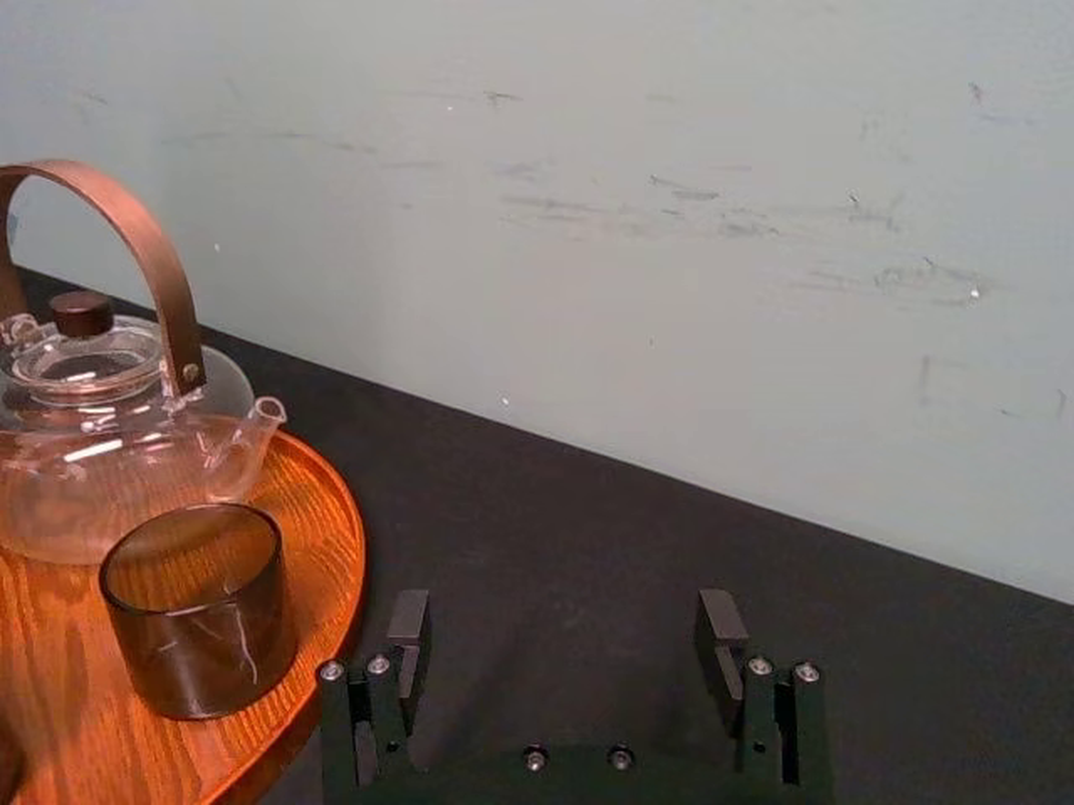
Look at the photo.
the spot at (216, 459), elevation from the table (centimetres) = 5.4
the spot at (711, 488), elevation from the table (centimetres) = 0.0
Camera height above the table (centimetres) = 24.3
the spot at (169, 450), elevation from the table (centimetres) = 6.3
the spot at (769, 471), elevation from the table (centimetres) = 2.2
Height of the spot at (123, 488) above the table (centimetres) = 5.1
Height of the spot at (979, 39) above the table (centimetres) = 26.3
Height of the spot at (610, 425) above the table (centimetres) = 2.0
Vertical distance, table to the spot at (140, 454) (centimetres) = 6.4
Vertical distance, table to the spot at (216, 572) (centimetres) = 3.0
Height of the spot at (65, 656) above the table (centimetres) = 0.0
